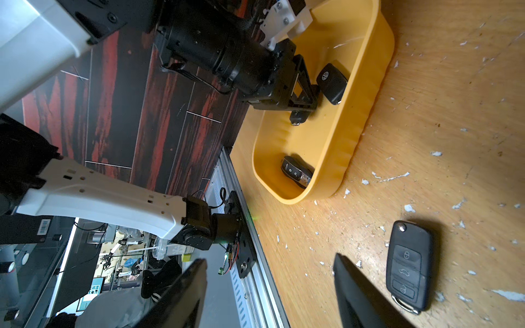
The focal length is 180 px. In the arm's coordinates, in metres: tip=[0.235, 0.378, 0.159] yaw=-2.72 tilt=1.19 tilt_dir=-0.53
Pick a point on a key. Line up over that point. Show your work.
Key: pixel (411, 247)
Where the gripper would land: (392, 258)
Offset right in the picture: about 0.017 m
Offset up in the picture: about 0.009 m
Picture right, in the arm's axes = (cos(yaw), sin(yaw)) = (cos(-2.72), sin(-2.72)) = (-0.912, -0.409)
Picture up, in the arm's axes = (-sin(yaw), cos(yaw)) = (0.409, -0.912)
Move = offset right * picture right + offset up * picture up = 0.017 * (-0.912, -0.409) + 0.009 * (0.409, -0.912) = (-0.012, -0.015) m
Target = tip + move = (0.235, 0.378) + (-0.012, -0.015) = (0.223, 0.363) m
Length of the move = sqrt((-0.012)^2 + (-0.015)^2) = 0.019 m
Lined up already (within 0.02 m)? 0.019 < 0.02, so yes
